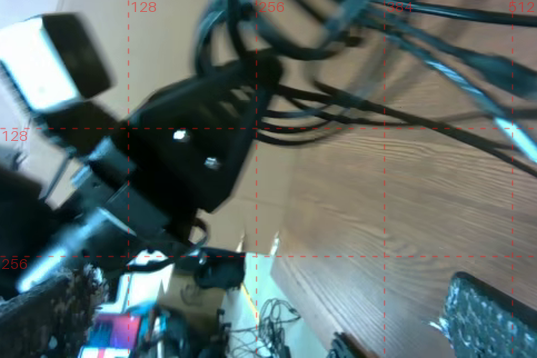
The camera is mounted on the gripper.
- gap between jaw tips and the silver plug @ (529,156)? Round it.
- 0.44 m
